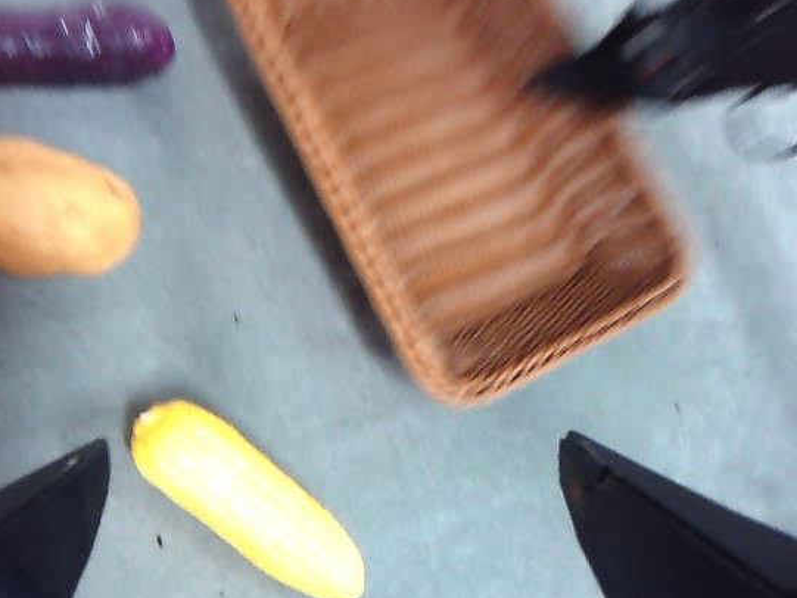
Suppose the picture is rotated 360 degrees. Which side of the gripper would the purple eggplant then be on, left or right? left
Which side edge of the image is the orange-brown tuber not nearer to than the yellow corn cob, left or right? right
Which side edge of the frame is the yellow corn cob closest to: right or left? left
